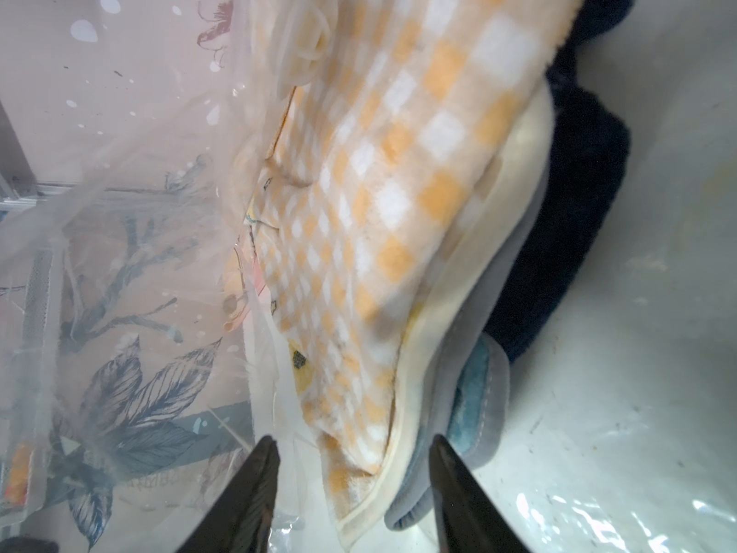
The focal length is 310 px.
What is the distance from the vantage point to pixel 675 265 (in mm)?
105

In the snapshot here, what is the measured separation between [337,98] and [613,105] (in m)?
0.11

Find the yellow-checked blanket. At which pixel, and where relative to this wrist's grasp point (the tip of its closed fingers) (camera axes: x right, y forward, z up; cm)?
(383,200), offset (1.1, 1.4, 7.5)

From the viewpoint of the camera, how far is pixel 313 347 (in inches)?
7.99

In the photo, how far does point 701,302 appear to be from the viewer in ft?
0.33

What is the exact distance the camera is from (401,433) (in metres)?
0.14

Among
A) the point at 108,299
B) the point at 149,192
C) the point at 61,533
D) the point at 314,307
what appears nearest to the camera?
the point at 314,307

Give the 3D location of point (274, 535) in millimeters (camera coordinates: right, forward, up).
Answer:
(-138, 444, -351)

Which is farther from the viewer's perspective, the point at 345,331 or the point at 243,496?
the point at 345,331

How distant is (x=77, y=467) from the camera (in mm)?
512

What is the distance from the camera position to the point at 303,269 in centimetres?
19.6

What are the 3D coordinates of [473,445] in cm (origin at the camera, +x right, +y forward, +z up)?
(4.4, 13.6, -6.7)

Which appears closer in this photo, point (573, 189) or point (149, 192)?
point (573, 189)

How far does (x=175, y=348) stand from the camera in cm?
64.3

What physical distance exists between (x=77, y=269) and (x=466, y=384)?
802 mm

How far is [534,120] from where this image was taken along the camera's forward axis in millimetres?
85

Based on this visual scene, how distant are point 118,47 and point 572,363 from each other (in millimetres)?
660

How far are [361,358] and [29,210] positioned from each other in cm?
84.3
